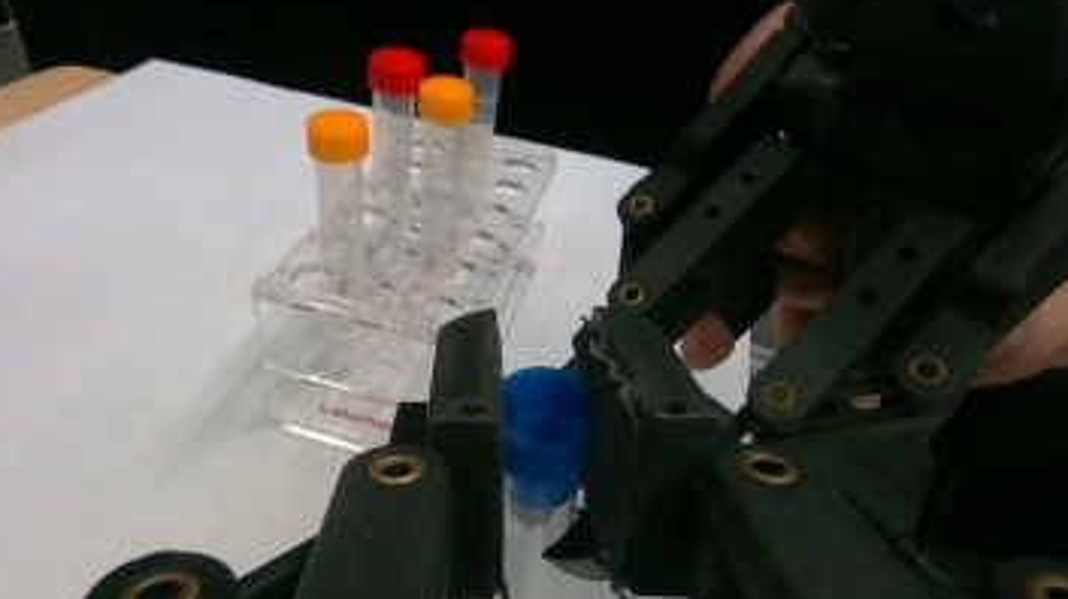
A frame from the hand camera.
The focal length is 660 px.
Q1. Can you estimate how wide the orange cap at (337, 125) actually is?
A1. 1.9 cm

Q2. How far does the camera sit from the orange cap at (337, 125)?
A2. 22.0 cm

